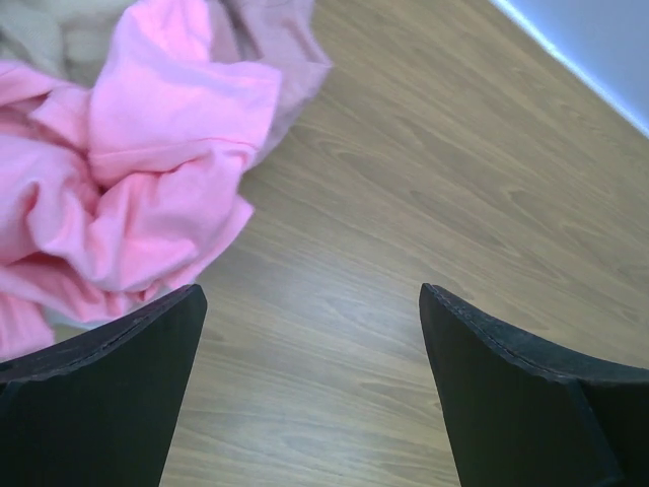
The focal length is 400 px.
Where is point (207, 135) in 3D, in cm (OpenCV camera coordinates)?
(-7.0, -6.6, 22.9)

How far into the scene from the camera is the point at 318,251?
396mm

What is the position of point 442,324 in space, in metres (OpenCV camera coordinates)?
(0.037, 0.024, 0.126)

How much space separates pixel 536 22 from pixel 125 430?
0.682m

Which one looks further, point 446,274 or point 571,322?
point 571,322

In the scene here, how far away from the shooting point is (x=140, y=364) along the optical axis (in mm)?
100

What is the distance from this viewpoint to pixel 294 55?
10.83 inches

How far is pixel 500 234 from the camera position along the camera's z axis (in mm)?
499

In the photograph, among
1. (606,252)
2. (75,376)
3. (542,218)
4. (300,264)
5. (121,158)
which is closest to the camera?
(75,376)

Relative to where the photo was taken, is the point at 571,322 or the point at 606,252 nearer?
the point at 571,322

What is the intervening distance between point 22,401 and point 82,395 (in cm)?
1.6

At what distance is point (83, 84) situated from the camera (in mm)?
240

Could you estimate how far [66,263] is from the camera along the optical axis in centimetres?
21.9

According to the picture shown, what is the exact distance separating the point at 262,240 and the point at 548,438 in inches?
12.82

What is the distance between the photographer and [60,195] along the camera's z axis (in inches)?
7.82

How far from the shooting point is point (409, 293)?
436 mm

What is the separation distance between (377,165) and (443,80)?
0.152m

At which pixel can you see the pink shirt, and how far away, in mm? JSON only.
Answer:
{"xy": [152, 172], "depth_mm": 232}
